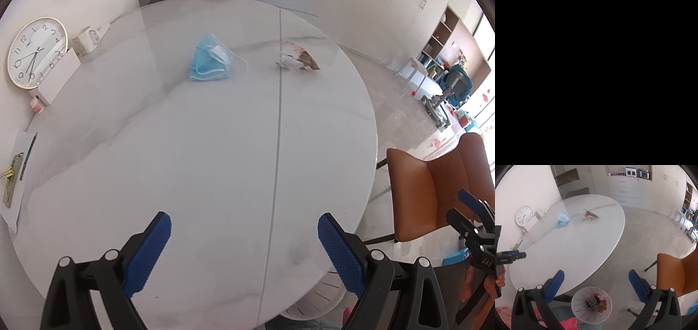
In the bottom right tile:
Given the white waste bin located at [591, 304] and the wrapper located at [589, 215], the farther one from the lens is the white waste bin.
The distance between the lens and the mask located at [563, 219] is 463 millimetres.
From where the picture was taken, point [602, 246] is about 323 millimetres away.
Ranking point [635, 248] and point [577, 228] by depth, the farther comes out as point [635, 248].
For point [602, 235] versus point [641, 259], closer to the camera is point [602, 235].
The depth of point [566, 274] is 276 millimetres.
